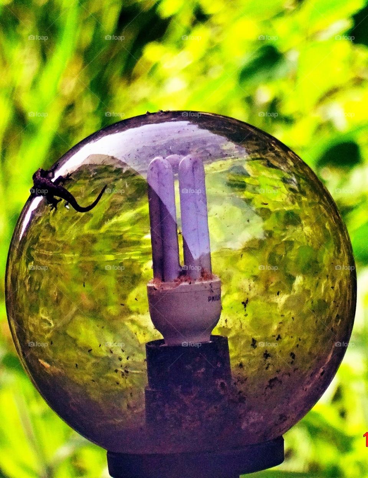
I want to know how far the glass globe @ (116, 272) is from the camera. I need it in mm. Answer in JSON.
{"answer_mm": 665}

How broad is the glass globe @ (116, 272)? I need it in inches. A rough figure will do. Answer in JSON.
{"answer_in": 9}

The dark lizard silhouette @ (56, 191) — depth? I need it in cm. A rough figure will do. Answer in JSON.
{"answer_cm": 69}

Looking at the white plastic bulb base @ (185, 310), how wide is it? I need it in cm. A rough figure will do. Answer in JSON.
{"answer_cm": 4}

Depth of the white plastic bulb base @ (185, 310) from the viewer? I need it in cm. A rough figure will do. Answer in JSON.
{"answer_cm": 64}

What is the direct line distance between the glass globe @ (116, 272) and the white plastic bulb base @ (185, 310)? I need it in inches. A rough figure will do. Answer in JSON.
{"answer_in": 2}

